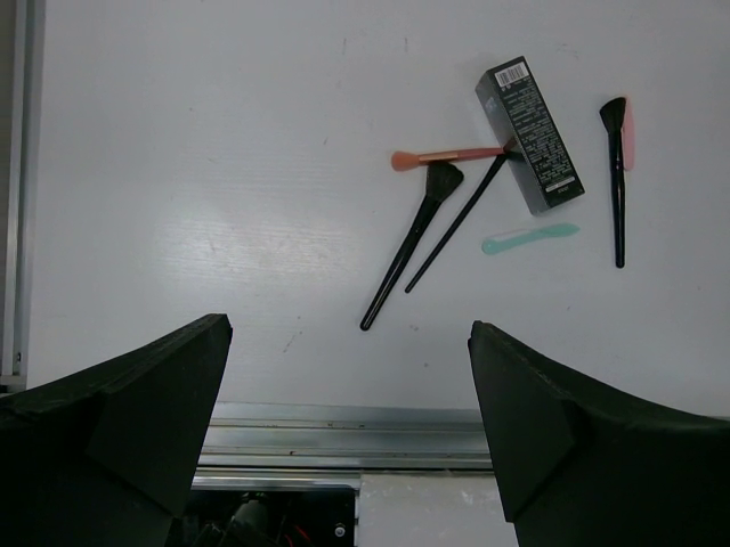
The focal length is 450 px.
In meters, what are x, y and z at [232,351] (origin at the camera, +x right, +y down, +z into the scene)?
(-0.135, 0.075, 0.455)

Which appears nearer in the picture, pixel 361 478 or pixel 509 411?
pixel 509 411

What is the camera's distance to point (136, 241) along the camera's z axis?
1.482ft

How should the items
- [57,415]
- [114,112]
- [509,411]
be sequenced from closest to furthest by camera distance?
[57,415] → [509,411] → [114,112]

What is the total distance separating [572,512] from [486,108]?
0.449 m

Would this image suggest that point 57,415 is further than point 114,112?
No

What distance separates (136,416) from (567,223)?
1.534 ft

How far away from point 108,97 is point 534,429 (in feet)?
1.683

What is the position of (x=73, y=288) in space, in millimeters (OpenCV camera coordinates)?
(-295, 11, 449)

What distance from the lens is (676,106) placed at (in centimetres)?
47.6

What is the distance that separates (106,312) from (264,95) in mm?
273

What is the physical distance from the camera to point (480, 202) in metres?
0.467

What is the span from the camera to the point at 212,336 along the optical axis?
0.136 metres

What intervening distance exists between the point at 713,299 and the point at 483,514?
336mm

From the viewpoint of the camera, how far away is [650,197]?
0.474 meters

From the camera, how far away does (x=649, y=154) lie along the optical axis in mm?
475

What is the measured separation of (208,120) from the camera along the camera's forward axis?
17.93 inches

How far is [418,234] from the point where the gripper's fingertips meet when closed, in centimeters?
31.9

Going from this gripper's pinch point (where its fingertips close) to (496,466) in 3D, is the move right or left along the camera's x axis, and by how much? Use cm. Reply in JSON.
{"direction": "right", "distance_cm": 4.1}

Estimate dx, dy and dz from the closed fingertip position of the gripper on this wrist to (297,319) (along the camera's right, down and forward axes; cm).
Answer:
(-6.3, 2.6, 30.8)

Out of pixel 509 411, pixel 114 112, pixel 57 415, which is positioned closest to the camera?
pixel 57 415

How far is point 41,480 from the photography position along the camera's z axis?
0.065m

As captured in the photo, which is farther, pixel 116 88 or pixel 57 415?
pixel 116 88

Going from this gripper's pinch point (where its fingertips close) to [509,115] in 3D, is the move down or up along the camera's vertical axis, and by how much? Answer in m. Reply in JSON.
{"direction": "up", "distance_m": 0.172}

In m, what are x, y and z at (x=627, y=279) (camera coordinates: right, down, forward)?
(0.279, 0.002, 0.472)

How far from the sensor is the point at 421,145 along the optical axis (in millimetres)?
464

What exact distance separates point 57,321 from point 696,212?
0.677m
